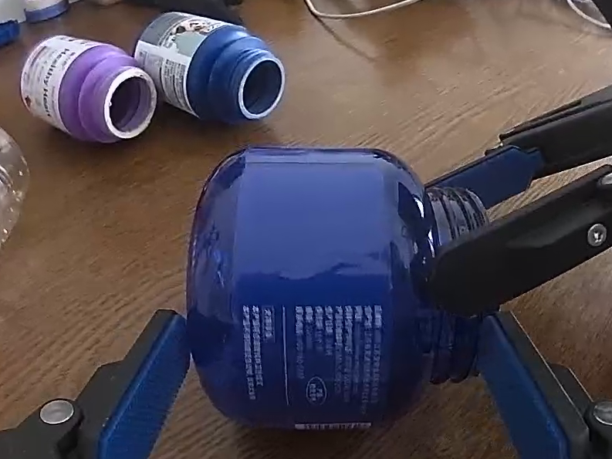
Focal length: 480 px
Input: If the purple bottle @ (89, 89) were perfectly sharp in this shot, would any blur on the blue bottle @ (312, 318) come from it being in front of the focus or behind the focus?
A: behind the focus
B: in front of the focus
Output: B
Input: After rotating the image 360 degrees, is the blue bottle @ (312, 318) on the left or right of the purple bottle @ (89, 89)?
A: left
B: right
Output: B
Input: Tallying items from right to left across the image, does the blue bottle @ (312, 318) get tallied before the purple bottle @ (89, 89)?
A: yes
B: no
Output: A
